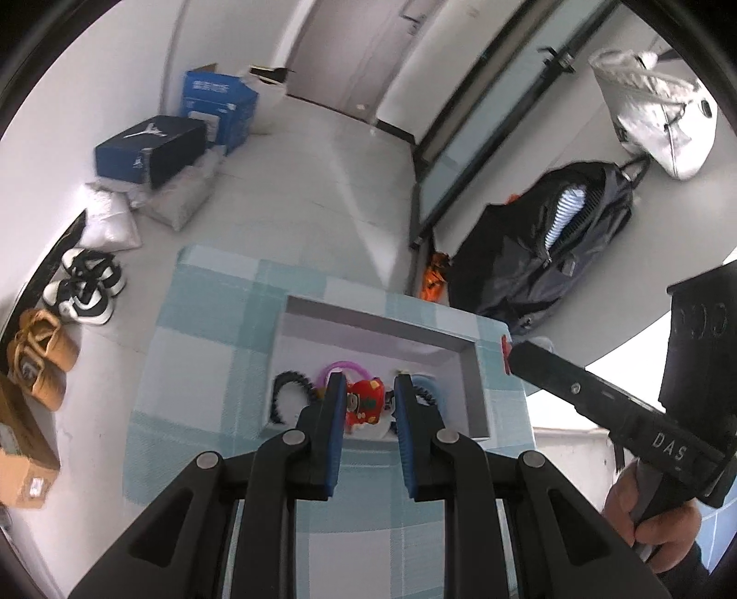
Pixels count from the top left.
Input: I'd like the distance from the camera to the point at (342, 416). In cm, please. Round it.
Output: 9 centimeters.
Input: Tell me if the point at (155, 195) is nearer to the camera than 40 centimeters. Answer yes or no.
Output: No.
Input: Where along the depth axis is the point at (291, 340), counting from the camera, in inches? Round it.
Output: 10 inches.
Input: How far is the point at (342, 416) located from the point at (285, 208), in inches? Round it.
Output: 40 inches.
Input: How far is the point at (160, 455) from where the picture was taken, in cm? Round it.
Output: 15 centimeters.
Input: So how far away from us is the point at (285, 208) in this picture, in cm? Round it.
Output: 97 centimeters.
